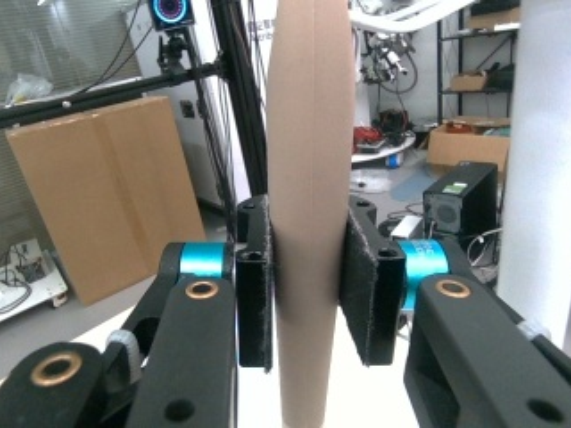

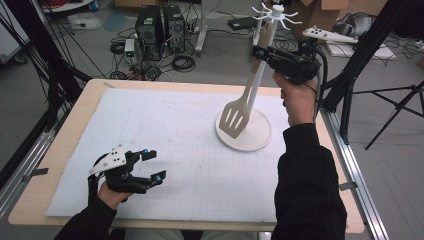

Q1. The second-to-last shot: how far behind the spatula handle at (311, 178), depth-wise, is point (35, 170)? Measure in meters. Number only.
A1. 1.55

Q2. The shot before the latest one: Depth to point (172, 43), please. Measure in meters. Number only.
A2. 1.25

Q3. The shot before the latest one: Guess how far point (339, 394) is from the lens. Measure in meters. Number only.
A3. 0.48

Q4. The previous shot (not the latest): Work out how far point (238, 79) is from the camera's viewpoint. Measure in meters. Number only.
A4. 1.43

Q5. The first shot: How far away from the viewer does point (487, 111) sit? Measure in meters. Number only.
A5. 3.05

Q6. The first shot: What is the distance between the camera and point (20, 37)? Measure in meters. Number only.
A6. 2.01

